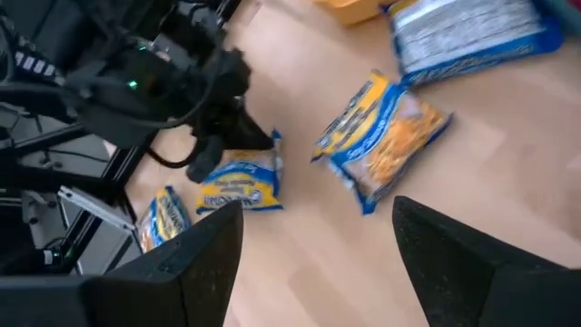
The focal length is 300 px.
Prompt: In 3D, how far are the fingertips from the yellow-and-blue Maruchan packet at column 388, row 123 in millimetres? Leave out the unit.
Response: 226

